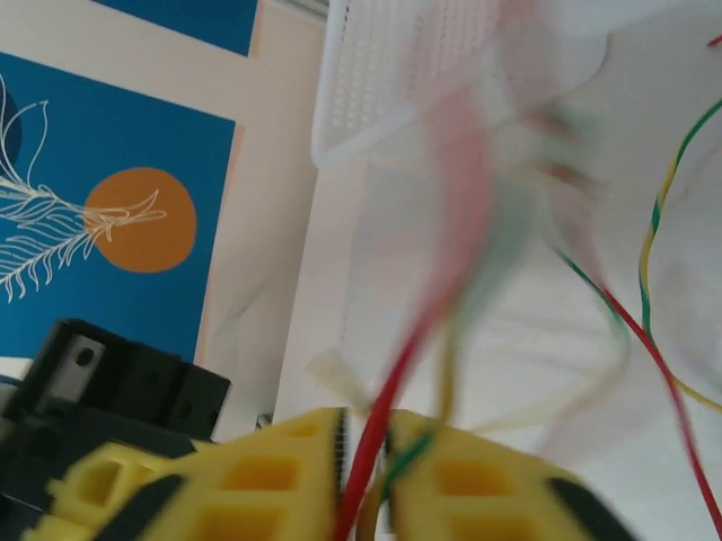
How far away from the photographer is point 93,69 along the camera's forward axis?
2.080 feet

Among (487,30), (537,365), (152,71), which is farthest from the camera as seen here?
(152,71)

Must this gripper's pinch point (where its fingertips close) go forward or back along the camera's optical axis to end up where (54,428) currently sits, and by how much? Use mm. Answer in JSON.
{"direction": "forward", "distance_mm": 26}

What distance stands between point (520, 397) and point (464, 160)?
19.9 centimetres

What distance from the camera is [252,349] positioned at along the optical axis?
764 millimetres

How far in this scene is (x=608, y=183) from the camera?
0.831 ft

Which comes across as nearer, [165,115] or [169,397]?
[169,397]

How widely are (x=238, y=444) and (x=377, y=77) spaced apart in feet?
1.36

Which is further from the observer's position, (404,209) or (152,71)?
(152,71)

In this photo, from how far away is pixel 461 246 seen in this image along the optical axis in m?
0.36

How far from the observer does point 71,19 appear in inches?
24.37

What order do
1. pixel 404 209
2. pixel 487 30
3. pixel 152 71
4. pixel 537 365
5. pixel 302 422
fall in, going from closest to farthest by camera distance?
pixel 302 422 → pixel 537 365 → pixel 487 30 → pixel 404 209 → pixel 152 71

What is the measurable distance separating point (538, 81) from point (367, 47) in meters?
0.22

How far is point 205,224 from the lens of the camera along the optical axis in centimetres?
71.6

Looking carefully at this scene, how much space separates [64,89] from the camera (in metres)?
0.62

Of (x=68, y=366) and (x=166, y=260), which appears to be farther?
(x=166, y=260)

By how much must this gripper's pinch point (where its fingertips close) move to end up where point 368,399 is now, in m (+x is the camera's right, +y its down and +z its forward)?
(0.008, 0.099, 0.363)

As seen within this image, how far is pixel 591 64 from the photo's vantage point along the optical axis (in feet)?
0.85

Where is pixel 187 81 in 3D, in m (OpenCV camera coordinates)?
(-0.268, -0.296, 0.690)

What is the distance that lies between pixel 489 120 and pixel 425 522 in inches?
12.55

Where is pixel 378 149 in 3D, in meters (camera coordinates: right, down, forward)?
(0.017, -0.103, 0.375)

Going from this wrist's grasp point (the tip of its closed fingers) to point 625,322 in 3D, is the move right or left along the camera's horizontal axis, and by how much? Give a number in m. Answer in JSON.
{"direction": "right", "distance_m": 0.140}

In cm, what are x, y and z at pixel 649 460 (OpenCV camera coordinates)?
(14.0, 9.2, 21.1)

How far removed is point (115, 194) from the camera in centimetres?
65.8

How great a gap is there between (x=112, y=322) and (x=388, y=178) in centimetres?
48.0

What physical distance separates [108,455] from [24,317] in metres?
0.65

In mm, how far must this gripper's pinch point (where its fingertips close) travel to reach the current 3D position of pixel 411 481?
31
